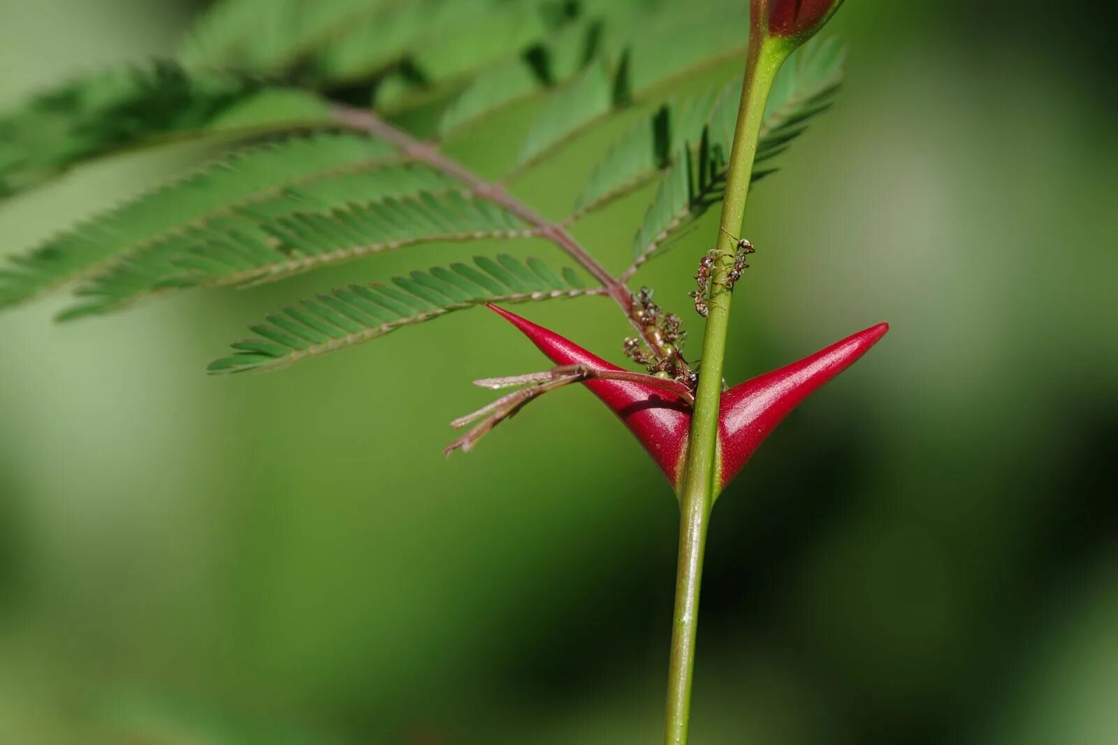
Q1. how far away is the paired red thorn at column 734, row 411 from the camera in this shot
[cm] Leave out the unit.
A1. 12.7

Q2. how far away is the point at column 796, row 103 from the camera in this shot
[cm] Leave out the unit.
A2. 18.2

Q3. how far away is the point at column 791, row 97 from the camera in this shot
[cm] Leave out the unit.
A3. 18.2

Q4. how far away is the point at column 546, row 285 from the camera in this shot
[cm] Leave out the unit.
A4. 16.7

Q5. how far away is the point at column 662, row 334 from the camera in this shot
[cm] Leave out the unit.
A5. 15.0

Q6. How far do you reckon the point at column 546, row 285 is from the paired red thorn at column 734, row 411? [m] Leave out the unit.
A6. 0.044

